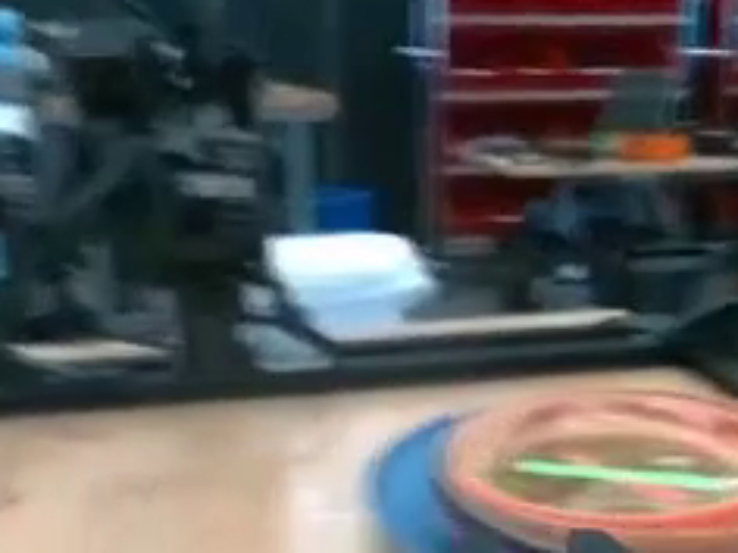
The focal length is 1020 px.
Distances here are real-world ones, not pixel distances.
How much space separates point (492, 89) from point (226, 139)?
407.1cm

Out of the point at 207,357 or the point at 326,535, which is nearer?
the point at 326,535

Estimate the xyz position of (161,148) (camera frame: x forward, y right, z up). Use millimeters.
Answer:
(591, -116, 71)

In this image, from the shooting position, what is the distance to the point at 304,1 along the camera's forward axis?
461.4 centimetres

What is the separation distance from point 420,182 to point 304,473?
13.234 feet

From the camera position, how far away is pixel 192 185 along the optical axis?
589 mm

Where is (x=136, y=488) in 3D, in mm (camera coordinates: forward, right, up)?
(592, -136, -126)

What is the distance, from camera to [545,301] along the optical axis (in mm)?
3211

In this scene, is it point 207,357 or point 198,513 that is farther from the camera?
point 207,357

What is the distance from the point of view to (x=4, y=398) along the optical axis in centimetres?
72.8

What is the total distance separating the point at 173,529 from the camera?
1.760 ft

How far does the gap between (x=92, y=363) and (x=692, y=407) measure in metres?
0.463

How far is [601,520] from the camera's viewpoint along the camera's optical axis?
0.416m

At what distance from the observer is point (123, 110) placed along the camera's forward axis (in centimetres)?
60.4

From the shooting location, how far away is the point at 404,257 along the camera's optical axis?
106.32 inches

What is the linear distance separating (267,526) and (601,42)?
442.6 cm

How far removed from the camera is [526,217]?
11.528ft

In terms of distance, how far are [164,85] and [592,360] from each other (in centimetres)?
39.0

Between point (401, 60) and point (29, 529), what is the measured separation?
424.8cm

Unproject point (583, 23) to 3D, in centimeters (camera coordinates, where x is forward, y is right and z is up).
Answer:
(460.2, 96.3, 111.7)
